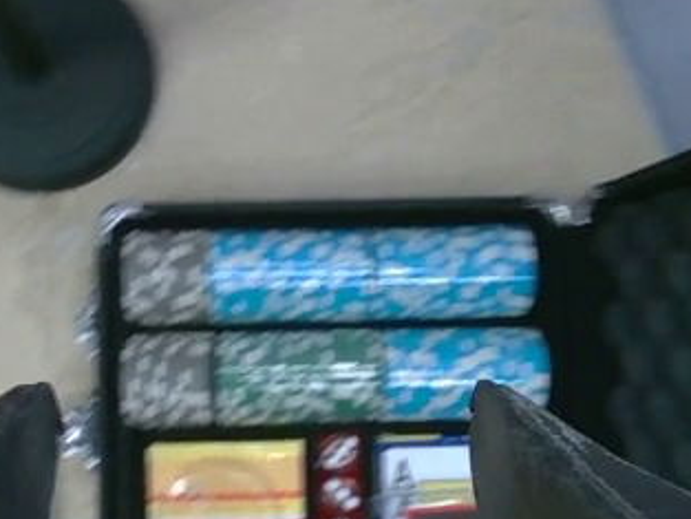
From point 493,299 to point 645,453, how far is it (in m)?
0.086

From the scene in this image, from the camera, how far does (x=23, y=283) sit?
0.428 meters

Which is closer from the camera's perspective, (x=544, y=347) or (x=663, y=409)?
(x=663, y=409)

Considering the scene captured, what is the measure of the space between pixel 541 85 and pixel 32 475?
0.384m

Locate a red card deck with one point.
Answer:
[224,498]

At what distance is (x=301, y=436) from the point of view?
413mm

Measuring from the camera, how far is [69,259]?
0.432 m

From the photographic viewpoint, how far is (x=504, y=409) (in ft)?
0.434

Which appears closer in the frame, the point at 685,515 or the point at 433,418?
the point at 685,515

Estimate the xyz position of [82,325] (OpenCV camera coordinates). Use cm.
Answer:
(-12.0, 3.0, 42.9)

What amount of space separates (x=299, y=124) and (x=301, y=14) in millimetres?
53

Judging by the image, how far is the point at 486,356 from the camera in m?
0.406

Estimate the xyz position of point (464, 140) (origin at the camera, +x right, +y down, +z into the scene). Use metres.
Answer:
(0.055, -0.056, 0.462)

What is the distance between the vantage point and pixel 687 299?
1.185 ft

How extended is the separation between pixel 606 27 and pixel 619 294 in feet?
0.474

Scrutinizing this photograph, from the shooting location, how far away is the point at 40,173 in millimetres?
421

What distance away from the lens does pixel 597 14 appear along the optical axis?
47.8 cm

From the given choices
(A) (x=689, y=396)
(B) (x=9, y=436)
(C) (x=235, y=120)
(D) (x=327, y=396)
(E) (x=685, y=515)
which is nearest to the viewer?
(E) (x=685, y=515)
